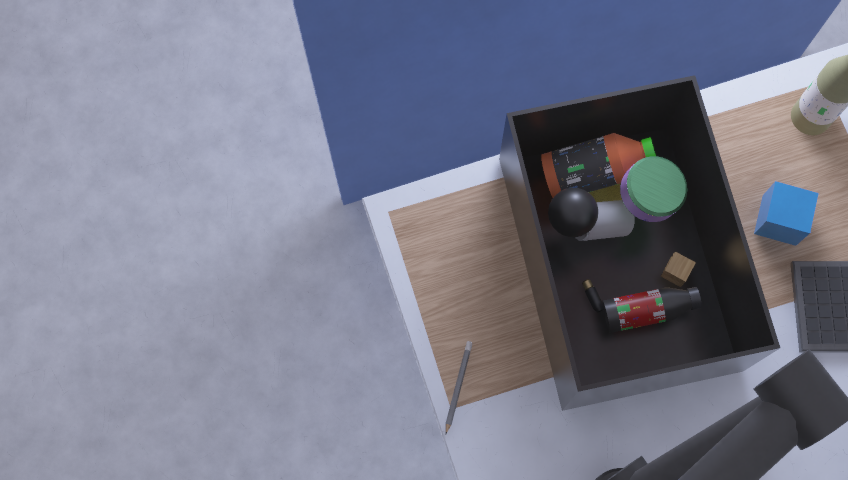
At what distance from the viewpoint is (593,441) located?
148.8cm

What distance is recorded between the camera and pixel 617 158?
58.24 inches

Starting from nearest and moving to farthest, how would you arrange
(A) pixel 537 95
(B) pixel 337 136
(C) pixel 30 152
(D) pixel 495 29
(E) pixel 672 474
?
(E) pixel 672 474 → (D) pixel 495 29 → (B) pixel 337 136 → (A) pixel 537 95 → (C) pixel 30 152

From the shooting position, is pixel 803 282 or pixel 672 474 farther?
pixel 803 282

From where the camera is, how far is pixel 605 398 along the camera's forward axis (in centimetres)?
147.0

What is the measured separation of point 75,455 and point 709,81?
1.546 metres

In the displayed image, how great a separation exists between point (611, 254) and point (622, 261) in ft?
0.061

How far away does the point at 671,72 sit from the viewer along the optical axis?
223.7 centimetres

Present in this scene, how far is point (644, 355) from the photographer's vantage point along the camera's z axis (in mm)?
1519

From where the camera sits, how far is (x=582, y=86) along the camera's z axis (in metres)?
2.146

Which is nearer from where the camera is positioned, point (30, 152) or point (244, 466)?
point (244, 466)

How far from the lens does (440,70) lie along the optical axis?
1.859 metres

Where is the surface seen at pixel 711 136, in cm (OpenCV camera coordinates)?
(37.9, -13.7, 143.4)

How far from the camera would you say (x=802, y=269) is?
153.8cm

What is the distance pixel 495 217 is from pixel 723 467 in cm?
67.6

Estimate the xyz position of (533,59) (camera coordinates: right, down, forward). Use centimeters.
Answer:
(19.6, -32.3, 194.5)

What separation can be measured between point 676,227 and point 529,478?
0.419 m

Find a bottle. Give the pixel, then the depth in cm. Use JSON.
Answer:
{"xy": [593, 162], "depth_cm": 148.7}

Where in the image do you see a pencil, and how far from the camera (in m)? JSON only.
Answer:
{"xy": [458, 385], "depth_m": 1.503}
